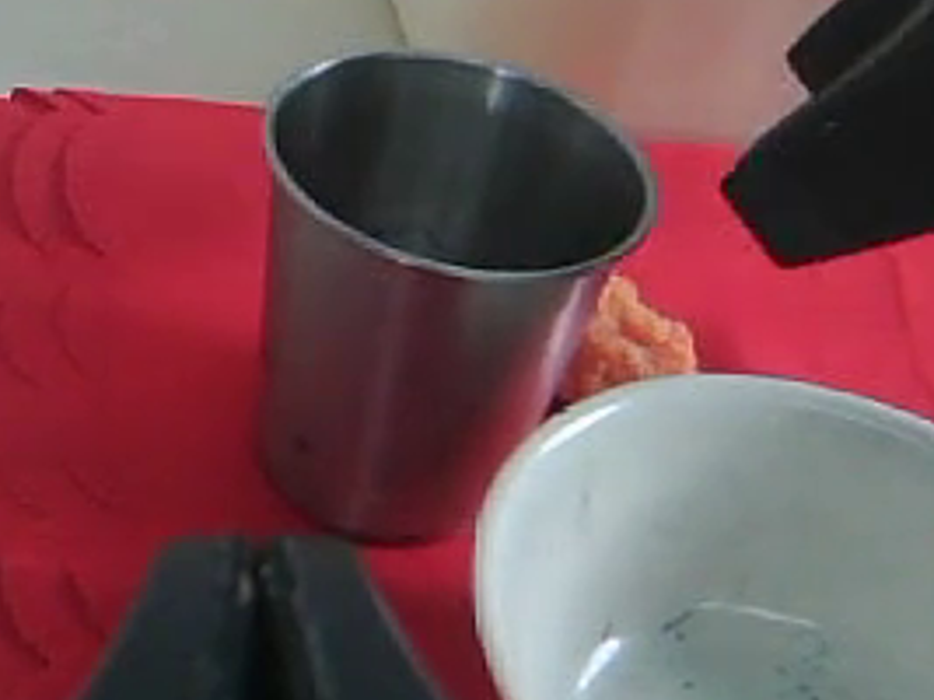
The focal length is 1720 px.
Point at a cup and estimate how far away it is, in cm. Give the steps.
Pixel: (456, 204)
Opposite edges: (453, 525), (464, 59)
Span in pixels = √((464 − 453)² + (525 − 59)²) = 466 px
Real span ≈ 9.4 cm
Distance from the camera = focal length × real span / span in pixels = 1720 × 9.4 / 466 = 34.7 cm
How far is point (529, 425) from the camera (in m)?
0.33
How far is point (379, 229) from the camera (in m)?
0.36
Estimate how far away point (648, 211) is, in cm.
31.3
